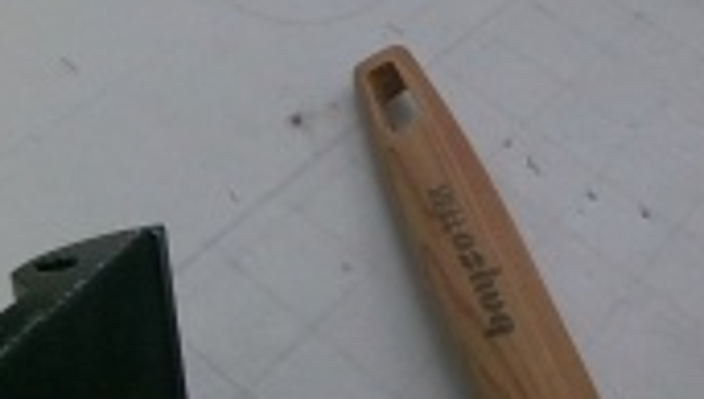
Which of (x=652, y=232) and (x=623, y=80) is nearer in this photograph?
(x=652, y=232)

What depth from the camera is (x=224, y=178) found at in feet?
0.71

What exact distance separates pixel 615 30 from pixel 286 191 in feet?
0.36

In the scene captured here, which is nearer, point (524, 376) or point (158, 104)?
point (524, 376)

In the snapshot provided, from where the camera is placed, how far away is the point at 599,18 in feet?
0.84

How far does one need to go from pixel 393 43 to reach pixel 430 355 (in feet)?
0.31

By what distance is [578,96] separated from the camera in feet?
0.78

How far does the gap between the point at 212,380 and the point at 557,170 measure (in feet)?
0.32

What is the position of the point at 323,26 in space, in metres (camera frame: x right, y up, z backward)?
(-0.006, 0.047, -0.247)

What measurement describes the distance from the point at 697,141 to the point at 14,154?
0.17 metres

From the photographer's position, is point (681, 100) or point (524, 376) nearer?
point (524, 376)

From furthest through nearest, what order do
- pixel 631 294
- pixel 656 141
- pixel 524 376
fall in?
pixel 656 141
pixel 631 294
pixel 524 376

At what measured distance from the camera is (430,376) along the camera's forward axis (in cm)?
18.8

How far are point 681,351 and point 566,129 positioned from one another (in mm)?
67

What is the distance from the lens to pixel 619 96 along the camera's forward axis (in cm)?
23.7

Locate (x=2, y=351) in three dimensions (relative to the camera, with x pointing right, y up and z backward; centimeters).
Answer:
(-2.6, -1.2, -7.3)

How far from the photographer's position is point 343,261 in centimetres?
20.4

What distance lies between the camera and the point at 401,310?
19.7 centimetres

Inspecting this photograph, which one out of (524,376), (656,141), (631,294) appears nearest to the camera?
(524,376)

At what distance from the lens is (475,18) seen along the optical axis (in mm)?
252

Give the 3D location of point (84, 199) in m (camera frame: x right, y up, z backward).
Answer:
(-0.058, 0.000, -0.212)

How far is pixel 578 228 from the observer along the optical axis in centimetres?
21.1

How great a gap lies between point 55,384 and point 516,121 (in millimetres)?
170
